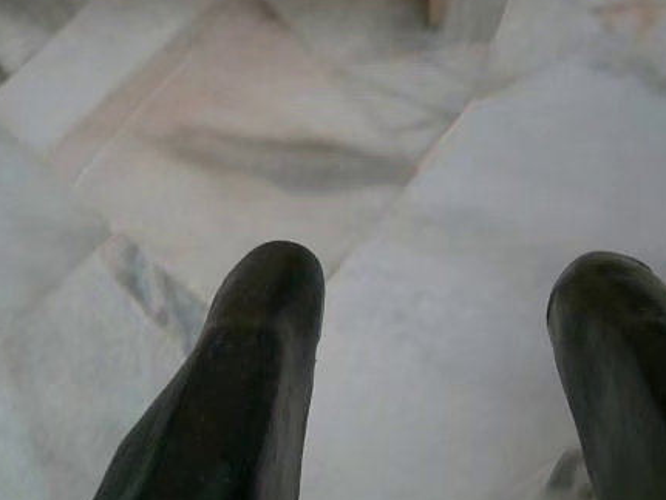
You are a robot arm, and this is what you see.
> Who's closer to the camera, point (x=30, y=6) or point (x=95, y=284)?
point (x=95, y=284)
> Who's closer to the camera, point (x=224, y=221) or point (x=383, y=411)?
point (x=383, y=411)
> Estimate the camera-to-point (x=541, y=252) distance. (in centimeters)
56.2
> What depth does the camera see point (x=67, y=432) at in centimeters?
55.1
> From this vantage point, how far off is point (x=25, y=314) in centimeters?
60.6
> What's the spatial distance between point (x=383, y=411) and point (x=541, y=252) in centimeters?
20.5
